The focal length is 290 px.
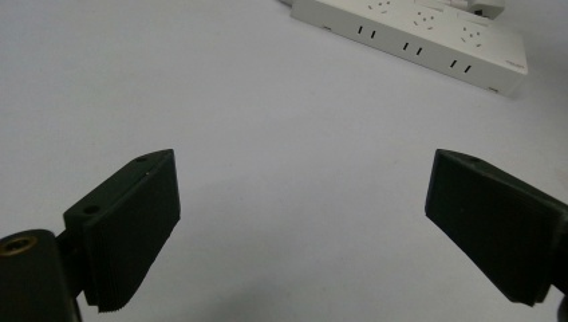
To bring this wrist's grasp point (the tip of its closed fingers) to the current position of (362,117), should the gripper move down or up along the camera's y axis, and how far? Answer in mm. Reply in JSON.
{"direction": "up", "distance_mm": 39}

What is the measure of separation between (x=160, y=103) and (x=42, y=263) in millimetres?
154

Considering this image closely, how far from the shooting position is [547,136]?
9.09 inches

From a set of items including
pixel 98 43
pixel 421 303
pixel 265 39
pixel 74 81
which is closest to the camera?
pixel 421 303

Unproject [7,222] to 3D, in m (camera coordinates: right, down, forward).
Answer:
(-0.127, 0.028, 0.133)

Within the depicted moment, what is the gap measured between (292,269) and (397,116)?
5.61 inches

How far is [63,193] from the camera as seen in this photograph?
0.474 ft

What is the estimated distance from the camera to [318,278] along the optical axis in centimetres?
13.8

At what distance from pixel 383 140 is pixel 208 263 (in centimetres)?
13.8

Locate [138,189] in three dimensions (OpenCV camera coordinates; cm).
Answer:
(-3.7, 0.7, 7.3)

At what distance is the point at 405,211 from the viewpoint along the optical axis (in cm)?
16.8

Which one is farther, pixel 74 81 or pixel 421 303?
pixel 74 81

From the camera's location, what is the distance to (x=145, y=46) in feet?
0.741

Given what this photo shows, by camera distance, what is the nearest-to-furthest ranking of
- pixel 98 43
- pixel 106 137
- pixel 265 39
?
pixel 106 137 < pixel 98 43 < pixel 265 39

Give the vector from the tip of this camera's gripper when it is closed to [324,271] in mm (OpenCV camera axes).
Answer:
(10, 46, 27)

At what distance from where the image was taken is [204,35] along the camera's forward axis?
0.246 m

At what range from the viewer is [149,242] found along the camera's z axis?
0.255ft

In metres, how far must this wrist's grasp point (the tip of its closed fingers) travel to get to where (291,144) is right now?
0.075

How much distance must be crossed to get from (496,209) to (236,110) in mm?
158

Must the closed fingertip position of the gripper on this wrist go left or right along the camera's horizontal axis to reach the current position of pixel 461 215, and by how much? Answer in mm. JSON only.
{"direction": "right", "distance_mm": 42}

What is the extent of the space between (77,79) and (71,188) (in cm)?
8.8

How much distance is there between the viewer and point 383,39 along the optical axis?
26.6 centimetres

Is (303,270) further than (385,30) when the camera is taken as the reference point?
No

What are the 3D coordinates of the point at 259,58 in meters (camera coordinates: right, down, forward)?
(-0.020, -0.084, 0.237)

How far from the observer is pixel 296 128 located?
0.196 m

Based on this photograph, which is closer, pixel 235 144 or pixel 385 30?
pixel 235 144
